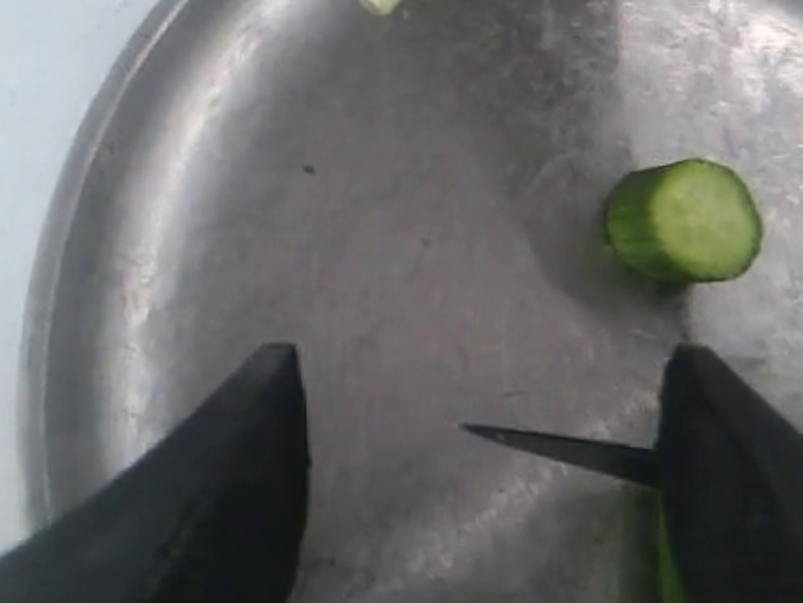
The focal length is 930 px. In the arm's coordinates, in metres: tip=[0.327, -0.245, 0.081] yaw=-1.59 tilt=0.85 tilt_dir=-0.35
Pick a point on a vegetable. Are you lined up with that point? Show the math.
Vegetable: pixel (682, 219)
Spot straight below the gripper: (369, 469)
Offset right in the image ≈ 0.063 m
Offset up in the image ≈ 0.052 m
Image right, in the arm's axes = (cos(yaw), sin(yaw)) = (cos(-1.59), sin(-1.59)) = (-0.019, -1.000)
Image up, in the arm's axes = (-sin(yaw), cos(yaw)) = (1.000, -0.019)
Move = offset right · image right + offset up · image up = 0.063 · (-0.019, -1.000) + 0.052 · (1.000, -0.019) = (0.051, -0.064) m
Goal = tip + move = (0.327, -0.245) + (0.051, -0.064) = (0.378, -0.309) m
Length of the move = √(0.051² + (-0.064)²) = 0.082 m
Lined up (within 0.02 m)? 0.082 ≥ 0.02, so no
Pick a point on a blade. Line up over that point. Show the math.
Blade: pixel (626, 463)
Spot straight below the gripper: (369, 469)
Offset right in the image ≈ 0.053 m
Offset up in the image ≈ 0.003 m
Image right, in the arm's axes = (cos(yaw), sin(yaw)) = (cos(-1.59), sin(-1.59)) = (-0.019, -1.000)
Image up, in the arm's axes = (-sin(yaw), cos(yaw)) = (1.000, -0.019)
Move = offset right · image right + offset up · image up = 0.053 · (-0.019, -1.000) + 0.003 · (1.000, -0.019) = (0.002, -0.053) m
Goal = tip + move = (0.327, -0.245) + (0.002, -0.053) = (0.329, -0.298) m
Length of the move = √(0.002² + (-0.053)²) = 0.053 m
Lined up already (within 0.02 m)? 0.053 ≥ 0.02, so no
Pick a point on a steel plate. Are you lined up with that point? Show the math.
Steel plate: pixel (335, 177)
Spot straight below the gripper: (369, 469)
Offset right in the image ≈ -0.010 m
Offset up in the image ≈ 0.057 m
Image right, in the arm's axes = (cos(yaw), sin(yaw)) = (cos(-1.59), sin(-1.59)) = (-0.019, -1.000)
Image up, in the arm's axes = (-sin(yaw), cos(yaw)) = (1.000, -0.019)
Move = offset right · image right + offset up · image up = -0.010 · (-0.019, -1.000) + 0.057 · (1.000, -0.019) = (0.057, 0.009) m
Goal = tip + move = (0.327, -0.245) + (0.057, 0.009) = (0.384, -0.236) m
Length of the move = √(0.057² + 0.009²) = 0.058 m
Lined up (within 0.02 m)? 0.058 ≥ 0.02, so no
